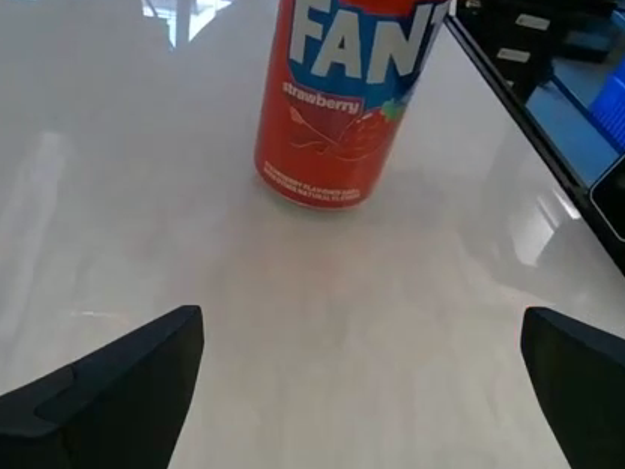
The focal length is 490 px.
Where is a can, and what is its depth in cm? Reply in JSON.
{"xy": [359, 14], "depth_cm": 17.2}
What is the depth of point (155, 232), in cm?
21.5
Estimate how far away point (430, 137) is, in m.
0.320
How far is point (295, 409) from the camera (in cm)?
17.3
